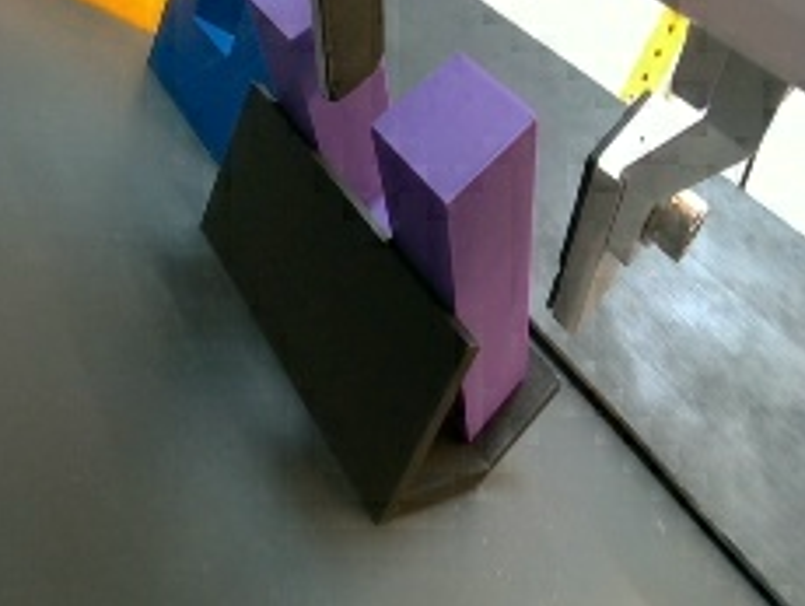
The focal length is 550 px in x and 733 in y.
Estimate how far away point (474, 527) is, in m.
0.183
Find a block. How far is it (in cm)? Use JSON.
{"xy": [456, 155], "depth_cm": 13.1}
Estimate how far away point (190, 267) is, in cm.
19.2
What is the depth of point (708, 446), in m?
0.329
